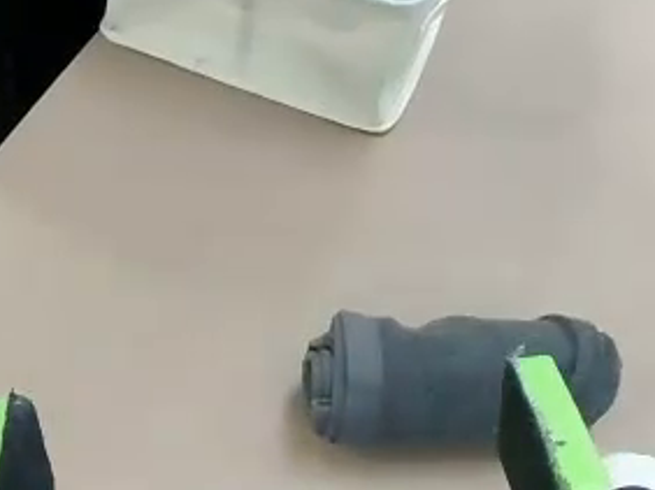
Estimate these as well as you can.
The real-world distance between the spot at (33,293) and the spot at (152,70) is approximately 0.23 meters.
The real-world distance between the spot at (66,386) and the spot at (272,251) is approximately 0.18 meters.
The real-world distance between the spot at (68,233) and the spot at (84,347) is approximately 0.10 meters.
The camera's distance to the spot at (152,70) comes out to 0.70 meters.
